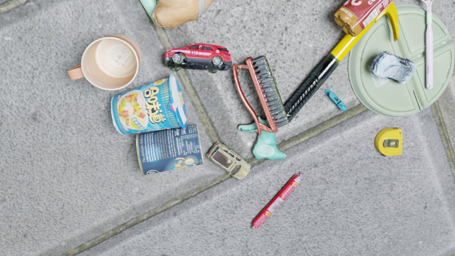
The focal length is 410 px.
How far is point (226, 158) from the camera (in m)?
0.779
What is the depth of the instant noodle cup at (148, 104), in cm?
71.8
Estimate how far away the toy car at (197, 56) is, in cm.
73.3
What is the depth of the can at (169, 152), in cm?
74.6
